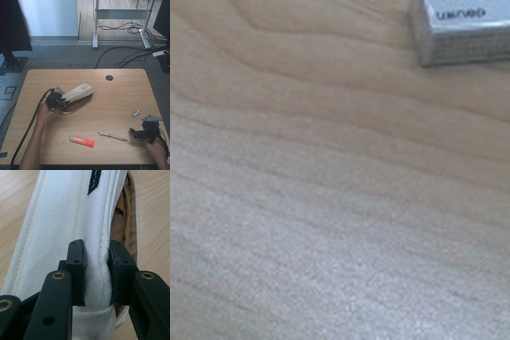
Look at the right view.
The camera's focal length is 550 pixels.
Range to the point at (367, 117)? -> 11.7 centimetres
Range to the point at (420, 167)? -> 11.1 centimetres
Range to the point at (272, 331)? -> 9.4 centimetres
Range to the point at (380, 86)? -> 12.1 centimetres
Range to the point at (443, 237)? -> 10.4 centimetres
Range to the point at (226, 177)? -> 10.8 centimetres
